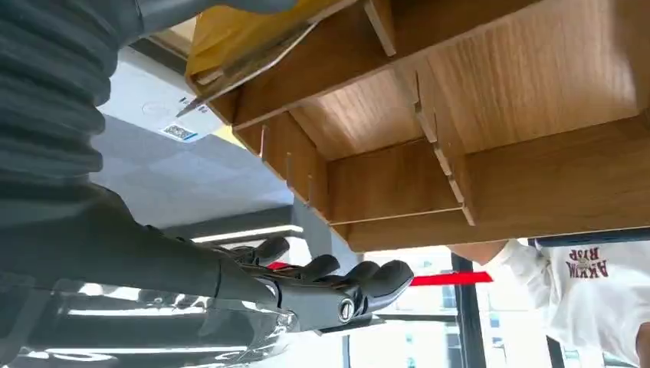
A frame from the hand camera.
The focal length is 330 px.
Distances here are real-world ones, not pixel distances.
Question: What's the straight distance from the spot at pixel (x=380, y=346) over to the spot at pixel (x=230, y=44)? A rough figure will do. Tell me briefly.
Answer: About 3.82 metres apart.

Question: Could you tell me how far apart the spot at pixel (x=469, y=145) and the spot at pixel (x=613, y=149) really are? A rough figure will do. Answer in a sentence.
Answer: It comes to 0.08 metres.

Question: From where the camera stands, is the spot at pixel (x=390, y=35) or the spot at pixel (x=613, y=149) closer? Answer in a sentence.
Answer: The spot at pixel (x=390, y=35) is nearer the lens.

